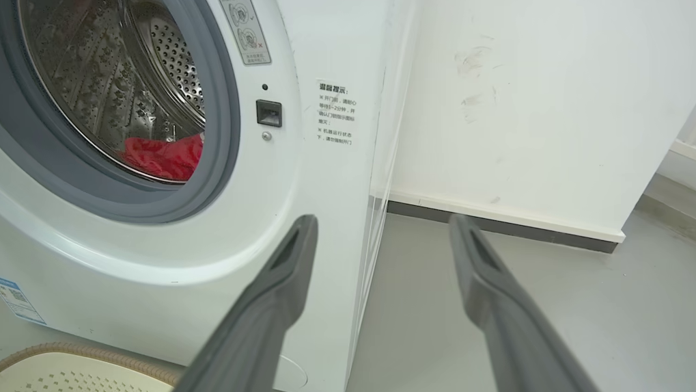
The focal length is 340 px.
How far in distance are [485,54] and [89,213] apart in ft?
2.551

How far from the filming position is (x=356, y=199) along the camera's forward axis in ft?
1.016

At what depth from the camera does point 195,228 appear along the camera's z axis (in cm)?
40.9

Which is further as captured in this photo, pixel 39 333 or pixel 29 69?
pixel 39 333

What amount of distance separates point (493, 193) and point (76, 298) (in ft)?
2.981

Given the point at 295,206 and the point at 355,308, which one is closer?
the point at 295,206

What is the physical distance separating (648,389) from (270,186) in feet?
2.619

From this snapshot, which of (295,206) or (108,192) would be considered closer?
(295,206)

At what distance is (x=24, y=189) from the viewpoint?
17.50 inches

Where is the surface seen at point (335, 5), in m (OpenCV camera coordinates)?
(-0.008, -0.129, 0.232)

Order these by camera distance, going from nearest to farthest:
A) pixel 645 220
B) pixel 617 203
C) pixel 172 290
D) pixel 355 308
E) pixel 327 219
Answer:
1. pixel 327 219
2. pixel 355 308
3. pixel 172 290
4. pixel 617 203
5. pixel 645 220

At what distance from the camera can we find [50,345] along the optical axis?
448mm

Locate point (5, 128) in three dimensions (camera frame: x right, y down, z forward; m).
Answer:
(-0.393, -0.077, 0.403)

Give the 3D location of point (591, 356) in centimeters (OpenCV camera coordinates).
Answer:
(50.1, 33.0, 62.9)

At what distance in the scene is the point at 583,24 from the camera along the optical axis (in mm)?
653

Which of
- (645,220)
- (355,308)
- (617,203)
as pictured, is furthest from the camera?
(645,220)

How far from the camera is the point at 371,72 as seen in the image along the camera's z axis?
24.9 centimetres

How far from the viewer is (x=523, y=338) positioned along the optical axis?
0.214ft

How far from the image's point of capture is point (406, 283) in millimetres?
790

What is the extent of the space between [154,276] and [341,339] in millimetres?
258

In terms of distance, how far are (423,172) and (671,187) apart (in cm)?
103.8

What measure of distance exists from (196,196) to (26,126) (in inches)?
9.86

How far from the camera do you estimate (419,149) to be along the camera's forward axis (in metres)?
0.897
